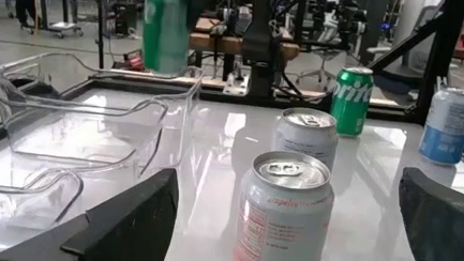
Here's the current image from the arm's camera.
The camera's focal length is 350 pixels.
1. how far is the hand from the silver-topped can at <304, 129> at the finger tips
21.4 cm
